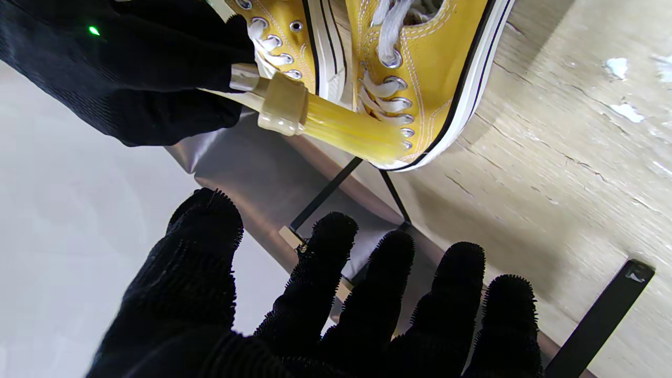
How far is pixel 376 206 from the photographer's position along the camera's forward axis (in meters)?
0.54

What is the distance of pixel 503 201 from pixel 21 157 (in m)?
0.89

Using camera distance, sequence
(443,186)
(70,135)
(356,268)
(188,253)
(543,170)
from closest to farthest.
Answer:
1. (188,253)
2. (543,170)
3. (443,186)
4. (356,268)
5. (70,135)

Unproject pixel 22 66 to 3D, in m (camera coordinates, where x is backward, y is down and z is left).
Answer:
(-0.122, -0.058, 0.133)

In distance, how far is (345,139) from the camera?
16.0 centimetres

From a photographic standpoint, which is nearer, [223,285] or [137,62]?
[223,285]

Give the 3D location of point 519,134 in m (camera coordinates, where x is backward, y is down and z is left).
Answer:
(-0.183, -0.042, -0.123)

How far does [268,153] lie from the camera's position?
0.60 metres

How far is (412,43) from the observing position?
11.4cm

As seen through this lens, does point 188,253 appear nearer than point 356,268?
Yes

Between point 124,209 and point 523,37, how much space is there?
68.8 centimetres

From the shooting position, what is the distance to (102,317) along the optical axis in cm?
52.1

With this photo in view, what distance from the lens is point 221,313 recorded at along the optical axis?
0.07 meters

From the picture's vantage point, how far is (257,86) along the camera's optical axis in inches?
5.74

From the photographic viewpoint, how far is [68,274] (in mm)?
543

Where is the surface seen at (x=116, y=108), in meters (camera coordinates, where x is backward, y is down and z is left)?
(-0.139, -0.045, 0.103)

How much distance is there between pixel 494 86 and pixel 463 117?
24mm

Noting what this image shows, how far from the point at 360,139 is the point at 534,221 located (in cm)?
18.6

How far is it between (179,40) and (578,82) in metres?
0.18

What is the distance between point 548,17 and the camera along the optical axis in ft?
0.40

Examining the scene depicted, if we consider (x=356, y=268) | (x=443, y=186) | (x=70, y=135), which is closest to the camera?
(x=443, y=186)

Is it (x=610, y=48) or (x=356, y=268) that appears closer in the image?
(x=610, y=48)

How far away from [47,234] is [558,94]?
2.636 ft
